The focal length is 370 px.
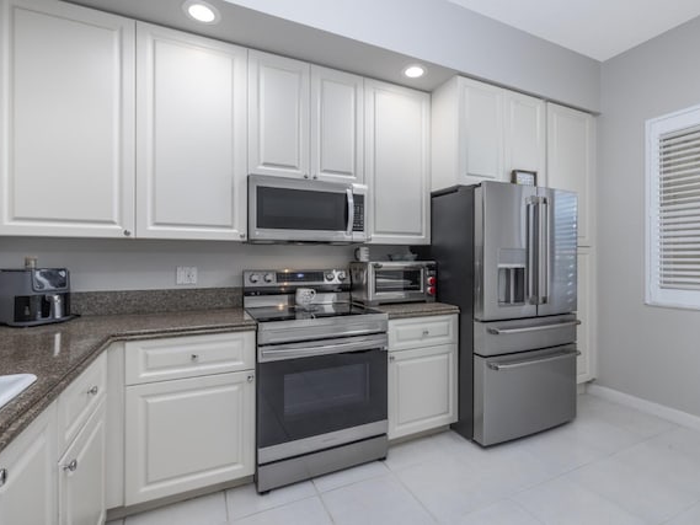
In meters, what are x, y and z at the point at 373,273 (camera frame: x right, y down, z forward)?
(0.16, 0.07, 2.43)

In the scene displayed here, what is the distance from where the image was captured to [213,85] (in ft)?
6.92

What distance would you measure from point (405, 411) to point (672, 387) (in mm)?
2035

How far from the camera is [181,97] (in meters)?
2.04

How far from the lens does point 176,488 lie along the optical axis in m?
1.77

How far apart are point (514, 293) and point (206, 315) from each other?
191cm

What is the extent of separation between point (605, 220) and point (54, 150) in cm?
378

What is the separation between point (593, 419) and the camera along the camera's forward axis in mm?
2676

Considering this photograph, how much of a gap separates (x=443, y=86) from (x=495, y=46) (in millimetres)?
436

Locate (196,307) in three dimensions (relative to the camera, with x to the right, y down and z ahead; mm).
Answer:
(-953, 284, 2329)

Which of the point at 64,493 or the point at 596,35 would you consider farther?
the point at 596,35

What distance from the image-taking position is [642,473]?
6.58ft

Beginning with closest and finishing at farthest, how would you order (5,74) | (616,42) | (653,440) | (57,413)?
(57,413)
(5,74)
(653,440)
(616,42)

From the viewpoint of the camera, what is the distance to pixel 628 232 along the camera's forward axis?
9.38 ft

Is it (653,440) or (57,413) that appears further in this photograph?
(653,440)

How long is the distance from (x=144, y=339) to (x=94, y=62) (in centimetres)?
140

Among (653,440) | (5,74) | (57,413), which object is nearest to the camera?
(57,413)

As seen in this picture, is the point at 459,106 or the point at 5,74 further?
the point at 459,106

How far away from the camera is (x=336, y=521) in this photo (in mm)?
1700

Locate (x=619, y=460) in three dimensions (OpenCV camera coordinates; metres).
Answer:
(1.61, 1.18, 2.14)

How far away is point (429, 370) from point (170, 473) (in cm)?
152

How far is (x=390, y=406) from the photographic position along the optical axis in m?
2.26

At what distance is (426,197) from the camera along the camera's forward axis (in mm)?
2698
